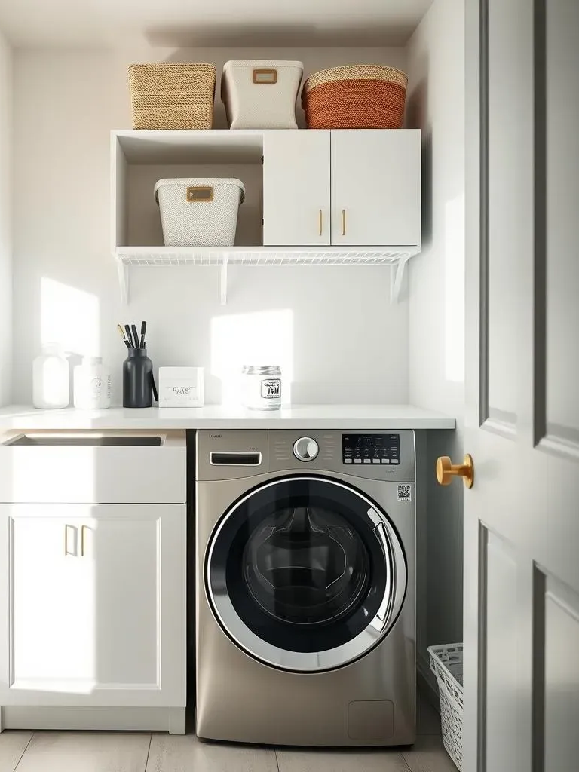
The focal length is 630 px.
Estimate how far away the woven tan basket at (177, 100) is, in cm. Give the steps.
Endpoints: (129, 96), (214, 96)
True span: about 30.9 cm
Span in the image = 214 - 129 = 85 px
Depth = focal length * true span / span in the image = 630 * 30.9 / 85 = 229.0 cm
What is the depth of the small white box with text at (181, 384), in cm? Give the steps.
Endpoints: (158, 387), (204, 387)
True span: about 17.7 cm
Span in the image = 204 - 158 = 46 px
Depth = focal length * true span / span in the image = 630 * 17.7 / 46 = 242.4 cm
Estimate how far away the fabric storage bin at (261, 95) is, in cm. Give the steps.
Endpoints: (221, 93), (298, 93)
True span: about 28.3 cm
Span in the image = 298 - 221 = 77 px
Depth = focal length * true span / span in the image = 630 * 28.3 / 77 = 231.5 cm
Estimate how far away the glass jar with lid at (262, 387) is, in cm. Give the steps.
Endpoints: (261, 365), (261, 410)
True span: about 16.5 cm
Span in the image = 410 - 365 = 45 px
Depth = focal length * true span / span in the image = 630 * 16.5 / 45 = 231.0 cm
